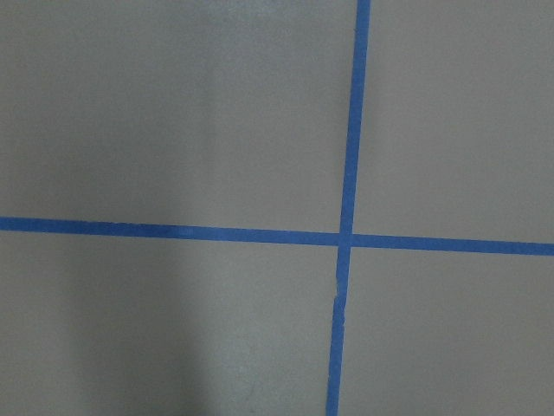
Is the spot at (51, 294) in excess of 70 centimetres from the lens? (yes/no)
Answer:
no
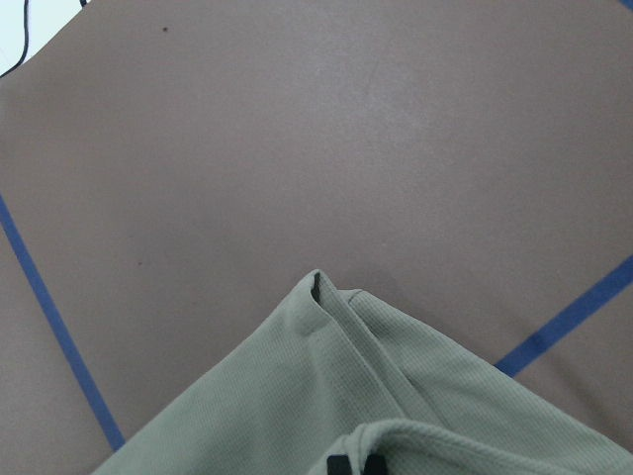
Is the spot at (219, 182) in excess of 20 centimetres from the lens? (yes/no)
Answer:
yes
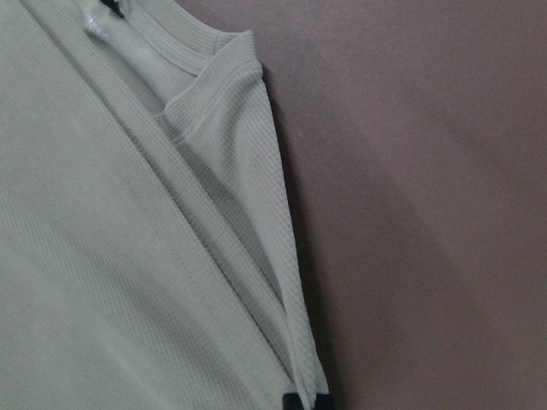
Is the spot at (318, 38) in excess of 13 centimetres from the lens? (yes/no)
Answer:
yes
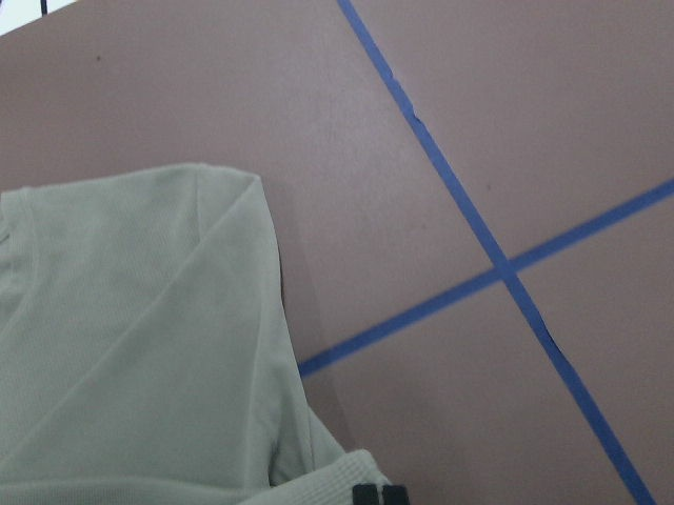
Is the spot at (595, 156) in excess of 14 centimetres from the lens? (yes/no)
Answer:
yes
